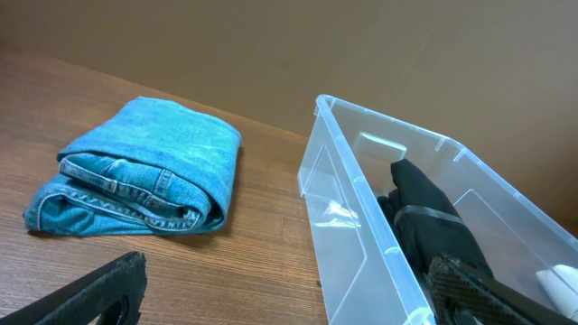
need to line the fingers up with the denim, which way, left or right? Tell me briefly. Left, no doubt.
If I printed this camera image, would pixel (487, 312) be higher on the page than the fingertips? No.
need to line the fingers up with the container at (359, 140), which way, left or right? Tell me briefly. Right, no doubt.
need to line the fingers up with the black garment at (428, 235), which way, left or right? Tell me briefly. Right, no doubt.
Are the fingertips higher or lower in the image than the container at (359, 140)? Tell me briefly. In the image, the fingertips appear lower than the container at (359, 140).
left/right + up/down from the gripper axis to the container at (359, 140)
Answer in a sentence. It's 4.4 inches right and 4.1 inches down in the gripper's frame.
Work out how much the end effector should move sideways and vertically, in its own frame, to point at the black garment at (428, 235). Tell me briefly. Move 5.5 inches right and 4.9 inches down.
